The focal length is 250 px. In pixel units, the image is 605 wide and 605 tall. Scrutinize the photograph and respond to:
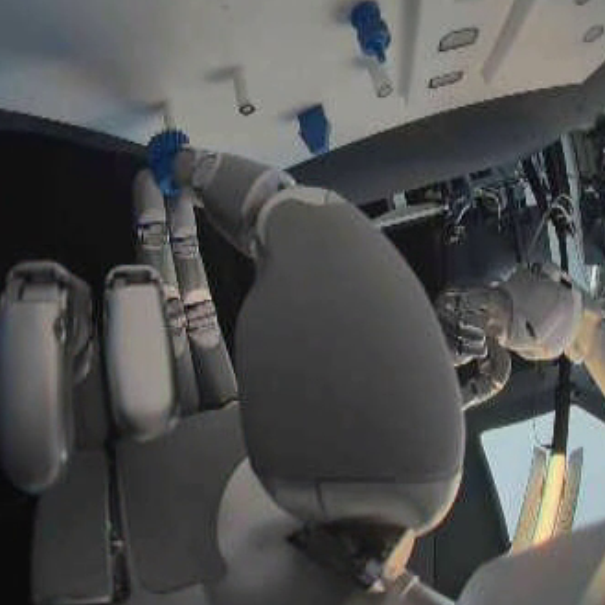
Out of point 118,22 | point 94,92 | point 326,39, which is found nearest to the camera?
point 118,22

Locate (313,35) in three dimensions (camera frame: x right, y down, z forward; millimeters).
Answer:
(11, -94, 85)

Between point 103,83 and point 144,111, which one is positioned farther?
point 144,111

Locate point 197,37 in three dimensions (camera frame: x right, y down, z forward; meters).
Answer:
(-0.036, -0.082, 0.067)

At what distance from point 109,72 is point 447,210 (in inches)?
63.32

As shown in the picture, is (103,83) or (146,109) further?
(146,109)

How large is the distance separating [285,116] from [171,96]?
80mm

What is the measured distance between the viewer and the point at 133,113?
8.9cm

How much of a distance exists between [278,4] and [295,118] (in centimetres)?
8.9

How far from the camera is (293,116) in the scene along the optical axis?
15.0cm

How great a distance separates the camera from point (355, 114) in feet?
0.552

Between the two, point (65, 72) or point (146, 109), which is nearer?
point (65, 72)

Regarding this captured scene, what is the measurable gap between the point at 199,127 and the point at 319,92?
0.253 ft

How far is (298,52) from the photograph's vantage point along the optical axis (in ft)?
0.306

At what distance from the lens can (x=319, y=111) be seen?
0.143 m

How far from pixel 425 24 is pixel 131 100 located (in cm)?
14.3

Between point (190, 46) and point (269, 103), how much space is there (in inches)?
2.55

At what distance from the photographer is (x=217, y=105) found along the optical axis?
0.113 metres

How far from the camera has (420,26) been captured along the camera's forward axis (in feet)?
0.260

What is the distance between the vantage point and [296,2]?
0.217 ft

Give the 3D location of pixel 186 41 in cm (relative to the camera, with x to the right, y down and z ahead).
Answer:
(-4.1, -8.1, 6.6)

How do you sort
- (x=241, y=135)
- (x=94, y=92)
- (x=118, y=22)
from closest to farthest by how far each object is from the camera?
1. (x=118, y=22)
2. (x=94, y=92)
3. (x=241, y=135)

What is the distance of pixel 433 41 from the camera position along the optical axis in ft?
0.292
